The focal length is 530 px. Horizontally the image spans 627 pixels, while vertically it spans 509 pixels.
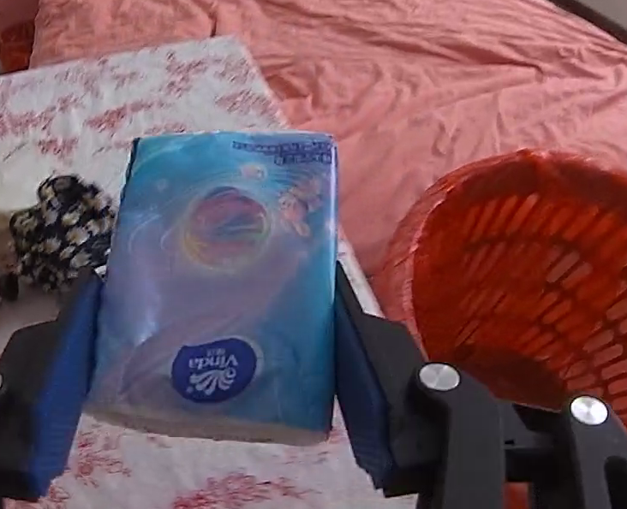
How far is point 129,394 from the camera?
0.100 metres

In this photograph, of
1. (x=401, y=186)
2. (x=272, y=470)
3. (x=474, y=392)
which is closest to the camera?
(x=474, y=392)

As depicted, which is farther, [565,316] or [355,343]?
[565,316]

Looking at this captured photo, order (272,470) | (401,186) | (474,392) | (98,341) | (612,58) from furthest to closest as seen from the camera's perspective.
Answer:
(612,58)
(401,186)
(272,470)
(98,341)
(474,392)

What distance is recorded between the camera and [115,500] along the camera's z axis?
0.671 ft

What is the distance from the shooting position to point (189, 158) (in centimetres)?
12.2

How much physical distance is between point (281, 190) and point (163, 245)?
0.095 feet

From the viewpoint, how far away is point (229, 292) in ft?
0.357

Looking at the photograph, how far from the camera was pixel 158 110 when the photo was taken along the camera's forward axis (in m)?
0.413

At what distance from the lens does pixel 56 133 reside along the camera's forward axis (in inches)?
15.25

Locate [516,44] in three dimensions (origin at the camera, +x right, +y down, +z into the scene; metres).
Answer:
(0.483, -0.451, 1.078)

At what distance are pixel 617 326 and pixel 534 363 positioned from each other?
11.0cm

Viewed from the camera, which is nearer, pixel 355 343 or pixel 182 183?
pixel 355 343

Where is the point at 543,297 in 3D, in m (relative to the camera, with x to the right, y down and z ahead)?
(0.222, 0.049, 0.474)

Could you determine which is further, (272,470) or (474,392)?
(272,470)

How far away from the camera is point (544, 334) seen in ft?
1.633

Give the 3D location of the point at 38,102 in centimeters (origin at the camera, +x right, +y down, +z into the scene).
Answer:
(-25.1, -13.6, 42.2)

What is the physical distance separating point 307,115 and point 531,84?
19.10 inches

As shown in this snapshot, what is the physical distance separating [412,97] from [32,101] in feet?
2.227

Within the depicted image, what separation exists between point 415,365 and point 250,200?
0.172 feet

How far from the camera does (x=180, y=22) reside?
113.2 cm

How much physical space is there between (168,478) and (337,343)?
153 mm

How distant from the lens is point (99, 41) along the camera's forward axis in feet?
3.572
